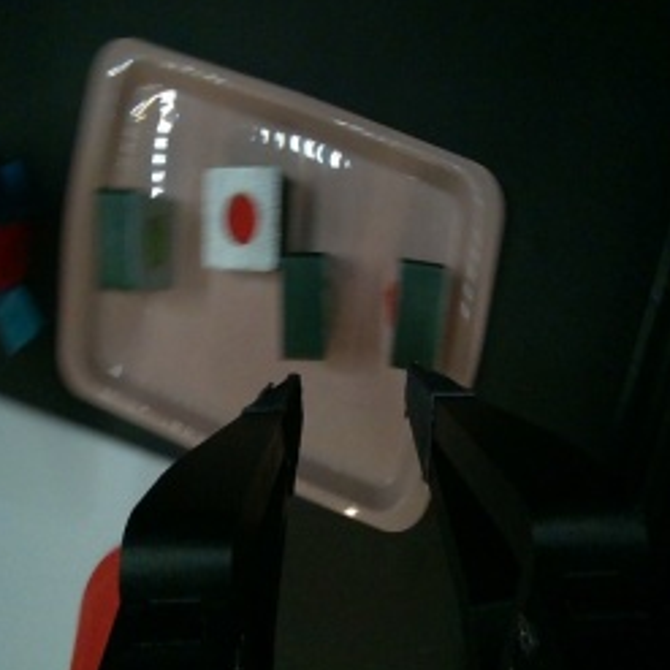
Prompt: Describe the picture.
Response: A black gripper reaches over a shiny pinkish tray holding four small tile-like blocks, in a dim, slightly blurry scene.

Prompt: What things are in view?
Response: A pinkish tray, four green-and-white tile-like blocks, black gripper fingers, some red and blue objects at the left, and a white surface with a red object at the lower left.

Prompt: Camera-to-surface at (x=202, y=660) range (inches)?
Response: 2.5 inches.

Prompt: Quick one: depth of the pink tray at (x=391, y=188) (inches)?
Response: 10.1 inches.

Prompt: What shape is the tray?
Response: A rounded rectangle

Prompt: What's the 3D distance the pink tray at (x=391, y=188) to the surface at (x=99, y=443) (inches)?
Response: 9.5 inches.

